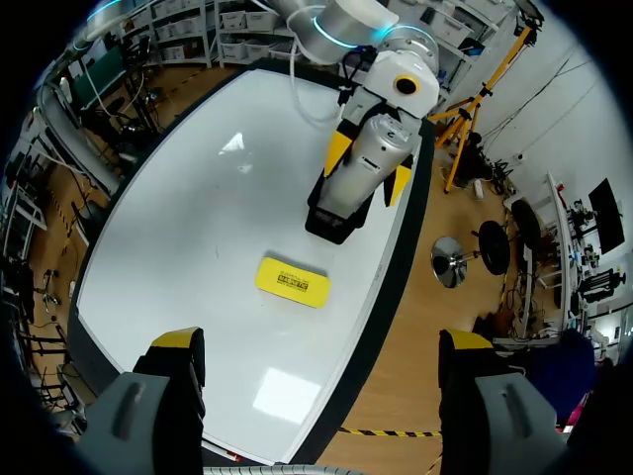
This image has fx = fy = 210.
(1) Would you say the eraser at (292, 282) is wider than 2.1 centimeters? Reply YES or NO.
Solution: YES.
(2) How far away from the viewer does the eraser at (292, 282) sit? I need it in centimetres. A rough figure will do.
Solution: About 30 centimeters.
(3) What is the length of the eraser at (292, 282) at its widest or tallest, whichever is longer? I need it in centimetres. A rough figure will do.
Solution: About 11 centimeters.
(4) I'm wondering how far the eraser at (292, 282) is from the probe at (376, 148). I need it in centimetres. A rough figure will do.
Solution: About 22 centimeters.
